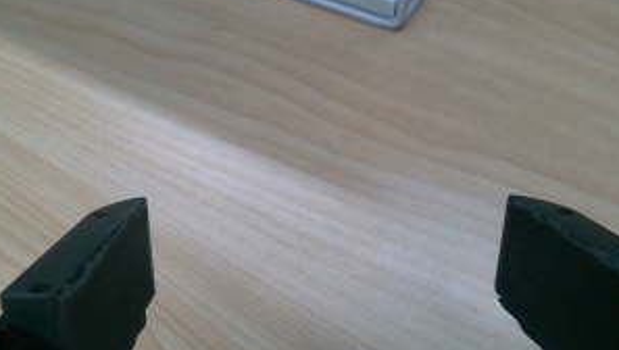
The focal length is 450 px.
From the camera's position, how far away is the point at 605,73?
0.690 ft

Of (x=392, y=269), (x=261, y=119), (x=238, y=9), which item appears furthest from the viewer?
(x=238, y=9)

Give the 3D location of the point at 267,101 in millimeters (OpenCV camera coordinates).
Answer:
(-18, -32, 197)

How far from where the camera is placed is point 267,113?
7.59 inches

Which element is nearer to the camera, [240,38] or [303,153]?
[303,153]

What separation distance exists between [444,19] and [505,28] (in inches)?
1.14

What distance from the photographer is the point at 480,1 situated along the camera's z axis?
0.780ft

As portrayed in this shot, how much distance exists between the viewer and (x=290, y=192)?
0.17 metres

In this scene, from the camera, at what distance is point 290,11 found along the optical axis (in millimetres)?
229

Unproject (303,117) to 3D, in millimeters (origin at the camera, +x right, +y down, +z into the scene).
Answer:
(-3, -24, 192)

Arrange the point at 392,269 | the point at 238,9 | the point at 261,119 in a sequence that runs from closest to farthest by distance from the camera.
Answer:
the point at 392,269, the point at 261,119, the point at 238,9

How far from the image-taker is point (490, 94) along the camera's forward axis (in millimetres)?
202

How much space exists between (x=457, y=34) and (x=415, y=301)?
5.34 inches

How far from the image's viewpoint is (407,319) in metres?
0.15

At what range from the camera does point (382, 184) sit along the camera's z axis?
17.5 cm

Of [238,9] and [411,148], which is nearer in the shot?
[411,148]

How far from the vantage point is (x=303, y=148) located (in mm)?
183

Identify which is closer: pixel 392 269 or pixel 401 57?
pixel 392 269

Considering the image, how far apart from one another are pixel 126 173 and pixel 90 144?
0.02m

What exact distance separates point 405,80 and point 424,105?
0.02m

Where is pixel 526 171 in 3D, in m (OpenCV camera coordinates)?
(0.084, -0.001, 0.180)

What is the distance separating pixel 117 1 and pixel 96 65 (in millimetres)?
47

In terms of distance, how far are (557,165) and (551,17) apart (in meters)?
0.09
